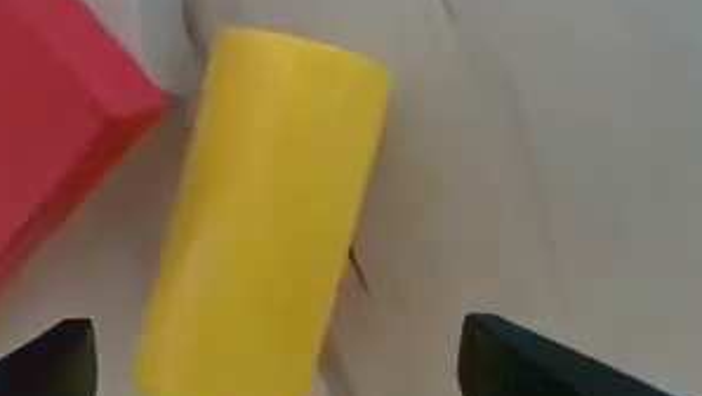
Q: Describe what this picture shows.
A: A yellow cylinder lies on a pale, wood-like surface beside a red block with flat sides, with the dark tips of an open gripper at the bottom of the view.
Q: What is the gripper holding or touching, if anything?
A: Nothing; its jaws are open.
Q: I'd like the distance from the camera to the yellow cylinder at (262, 229). Answer in cm.
A: 11.1 cm
Q: Depth to the spot at pixel (498, 338), please. Answer in cm.
A: 10.0 cm
